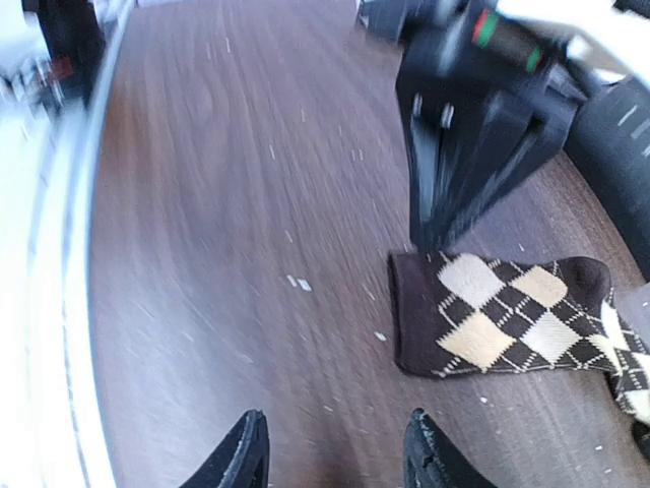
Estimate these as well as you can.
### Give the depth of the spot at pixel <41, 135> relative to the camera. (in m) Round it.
0.22 m

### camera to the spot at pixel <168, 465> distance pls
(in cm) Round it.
13 cm

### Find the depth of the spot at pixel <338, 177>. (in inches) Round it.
9 in

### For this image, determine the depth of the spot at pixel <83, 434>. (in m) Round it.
0.13 m

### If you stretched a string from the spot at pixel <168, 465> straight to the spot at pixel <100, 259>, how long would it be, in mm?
124 mm

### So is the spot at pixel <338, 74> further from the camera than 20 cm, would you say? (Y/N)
Y

